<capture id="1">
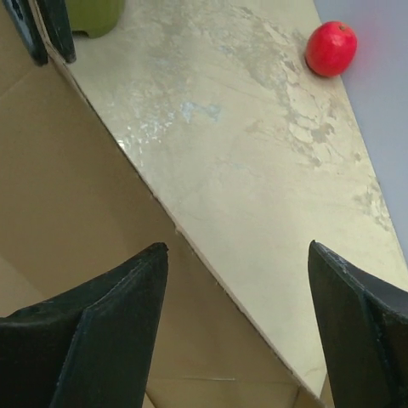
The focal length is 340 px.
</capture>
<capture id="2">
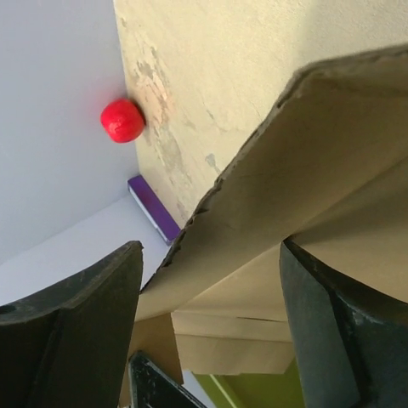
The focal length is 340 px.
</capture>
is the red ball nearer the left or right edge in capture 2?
left

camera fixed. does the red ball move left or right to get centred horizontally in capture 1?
left

